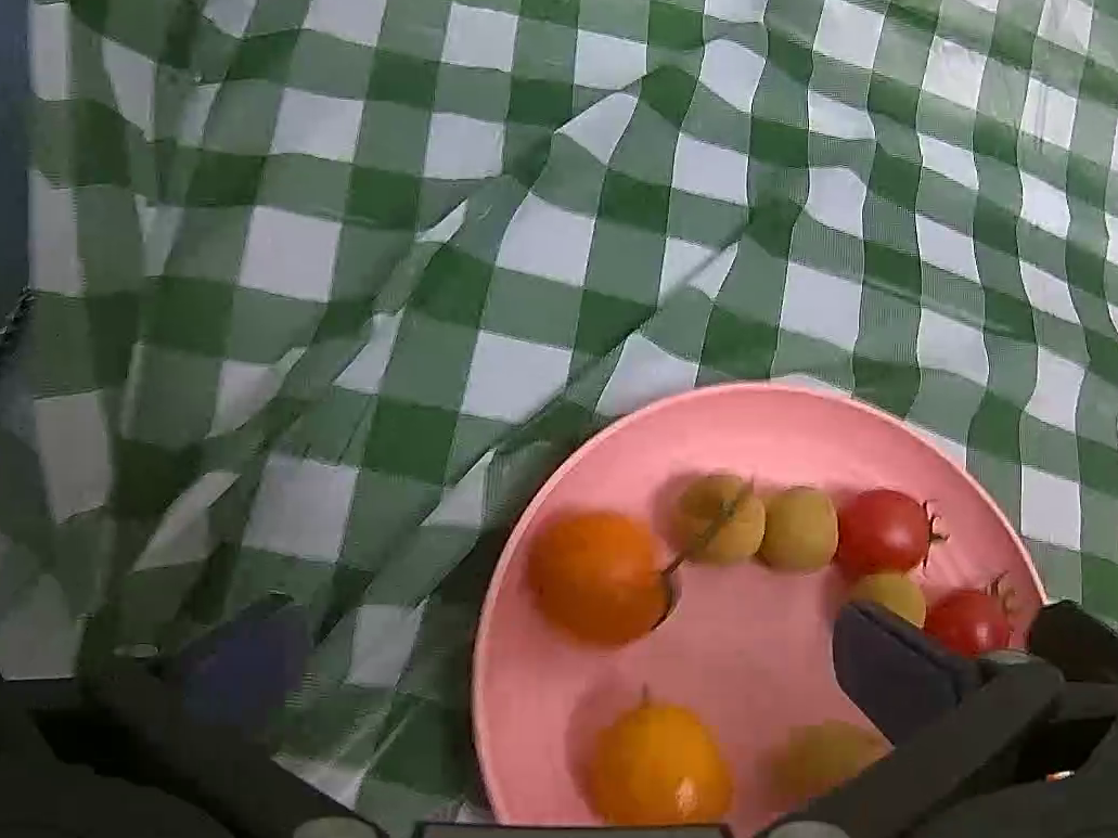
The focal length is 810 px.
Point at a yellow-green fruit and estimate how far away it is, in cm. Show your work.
Position in the image: (799, 543)
Opposite edges: (793, 572), (808, 486)
Apparent size = √((808 - 793)² + (572 - 486)²) = 87 px
Actual size ≈ 2.7 cm
Depth = focal length · actual size / apparent size = 810 · 2.7 / 87 = 25.1 cm
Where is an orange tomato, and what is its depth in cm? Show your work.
Position in the image: (594, 572)
Opposite edges: (581, 513), (611, 646)
Apparent size = √((611 - 581)² + (646 - 513)²) = 136 px
Actual size ≈ 3.8 cm
Depth = focal length · actual size / apparent size = 810 · 3.8 / 136 = 22.6 cm
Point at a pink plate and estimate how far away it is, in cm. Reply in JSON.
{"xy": [745, 650], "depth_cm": 23.8}
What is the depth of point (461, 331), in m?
0.27
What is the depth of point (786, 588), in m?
0.25
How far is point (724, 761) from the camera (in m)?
0.20
